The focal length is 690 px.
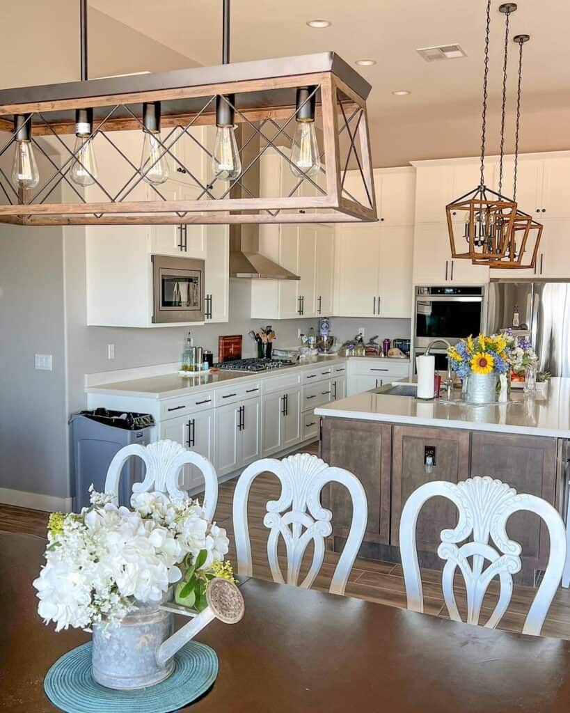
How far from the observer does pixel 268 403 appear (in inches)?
243

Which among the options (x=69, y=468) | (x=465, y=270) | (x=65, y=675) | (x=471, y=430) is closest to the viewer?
(x=65, y=675)

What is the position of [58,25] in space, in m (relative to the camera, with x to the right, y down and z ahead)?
(-1.43, -2.10, 4.37)

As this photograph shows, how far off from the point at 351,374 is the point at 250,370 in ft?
6.27

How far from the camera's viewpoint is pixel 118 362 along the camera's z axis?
5.20 m

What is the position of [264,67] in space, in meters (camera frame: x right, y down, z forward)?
(-0.04, -0.58, 1.38)

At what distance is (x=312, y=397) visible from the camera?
7031 mm

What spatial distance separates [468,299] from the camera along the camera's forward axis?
689 centimetres

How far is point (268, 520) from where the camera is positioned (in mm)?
2240

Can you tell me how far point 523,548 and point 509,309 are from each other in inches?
138

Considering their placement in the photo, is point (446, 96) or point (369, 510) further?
point (446, 96)

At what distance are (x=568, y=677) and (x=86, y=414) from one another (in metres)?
3.79

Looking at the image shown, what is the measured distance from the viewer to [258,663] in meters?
1.48

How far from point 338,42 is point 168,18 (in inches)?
50.3

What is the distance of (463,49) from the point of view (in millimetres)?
5211

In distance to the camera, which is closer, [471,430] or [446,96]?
[471,430]

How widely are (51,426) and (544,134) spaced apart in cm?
543

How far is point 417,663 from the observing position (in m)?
1.50

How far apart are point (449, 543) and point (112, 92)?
1480mm

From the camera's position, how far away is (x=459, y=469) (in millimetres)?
3789

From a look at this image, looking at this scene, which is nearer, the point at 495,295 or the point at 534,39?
the point at 534,39

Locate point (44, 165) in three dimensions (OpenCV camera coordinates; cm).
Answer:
(-159, -127, 457)

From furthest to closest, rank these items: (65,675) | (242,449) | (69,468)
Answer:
(242,449) > (69,468) > (65,675)
